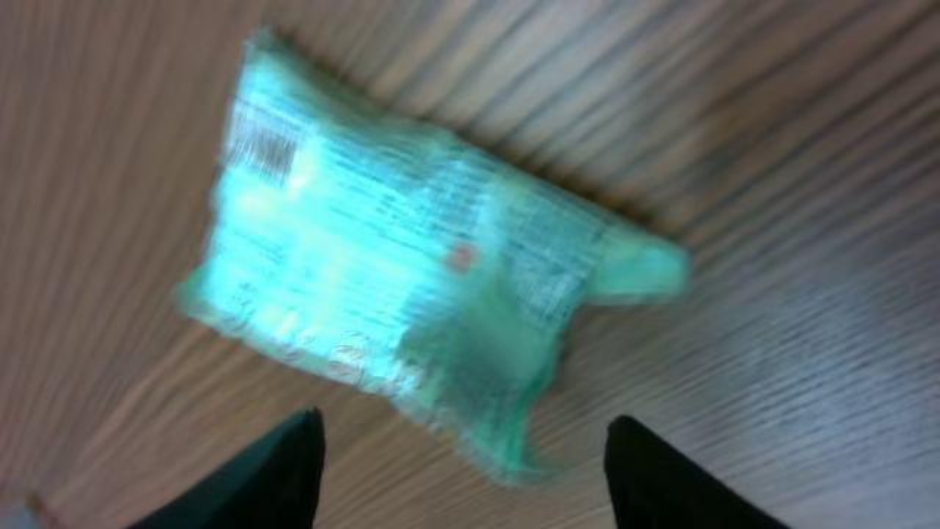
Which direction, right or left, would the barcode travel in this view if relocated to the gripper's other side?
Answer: Right
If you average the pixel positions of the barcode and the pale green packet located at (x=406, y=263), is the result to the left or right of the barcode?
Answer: Right
